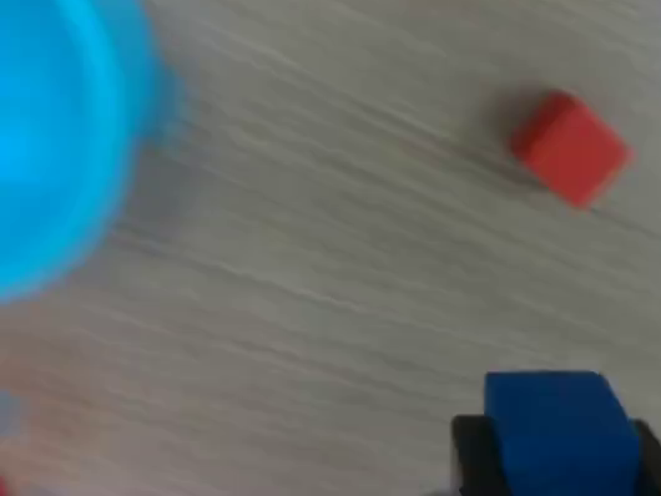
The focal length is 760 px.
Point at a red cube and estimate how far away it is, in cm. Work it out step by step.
Pixel: (566, 146)
Endpoints: (534, 116), (608, 183)
Size in pixels = sqrt((608 - 534)^2 + (183 - 116)^2) = 100 px
Real size: about 3.2 cm
Depth = focal length * real size / size in pixels = 760 * 3.2 / 100 = 24.3 cm
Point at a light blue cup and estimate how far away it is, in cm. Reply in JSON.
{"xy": [95, 104], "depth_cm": 17.2}
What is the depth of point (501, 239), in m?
0.269
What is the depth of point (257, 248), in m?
0.264
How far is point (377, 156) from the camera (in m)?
0.256
